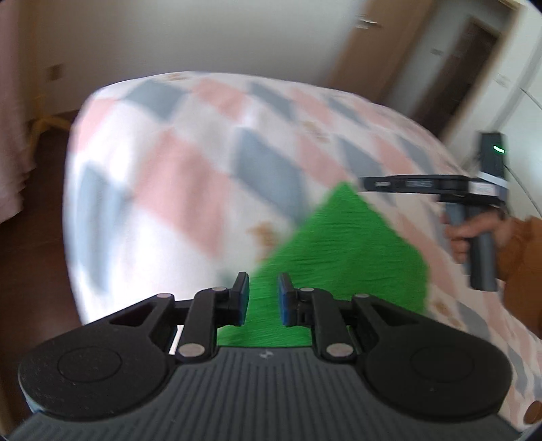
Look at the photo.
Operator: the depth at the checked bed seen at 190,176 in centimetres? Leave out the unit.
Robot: 29.6
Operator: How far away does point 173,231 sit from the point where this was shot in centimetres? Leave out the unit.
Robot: 23.9
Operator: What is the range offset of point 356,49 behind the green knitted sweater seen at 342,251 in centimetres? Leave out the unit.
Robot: 124.5
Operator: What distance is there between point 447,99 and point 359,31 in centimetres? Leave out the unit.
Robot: 242.0
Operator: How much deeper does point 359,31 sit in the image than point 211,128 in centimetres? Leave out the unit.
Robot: 99.6
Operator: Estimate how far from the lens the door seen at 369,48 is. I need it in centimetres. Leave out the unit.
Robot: 153.9
